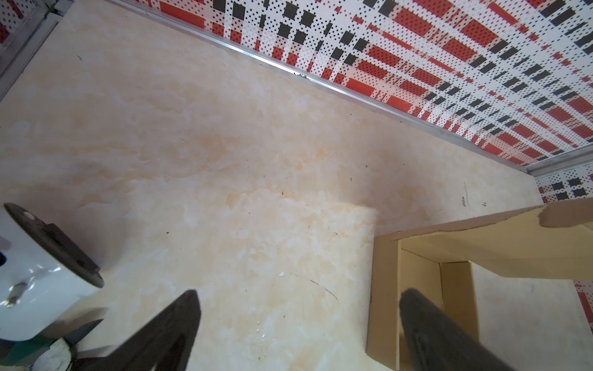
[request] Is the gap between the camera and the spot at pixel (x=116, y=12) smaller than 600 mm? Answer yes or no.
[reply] yes
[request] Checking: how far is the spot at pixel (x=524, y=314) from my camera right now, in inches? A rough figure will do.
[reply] about 17 in
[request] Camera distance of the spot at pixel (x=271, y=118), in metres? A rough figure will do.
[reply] about 0.34 m
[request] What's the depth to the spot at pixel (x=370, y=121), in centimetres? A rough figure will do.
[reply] about 43 cm
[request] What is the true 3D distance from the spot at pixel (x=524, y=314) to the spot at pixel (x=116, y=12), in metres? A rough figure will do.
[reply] about 0.88 m
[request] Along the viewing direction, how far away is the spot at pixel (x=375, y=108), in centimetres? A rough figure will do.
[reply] about 47 cm
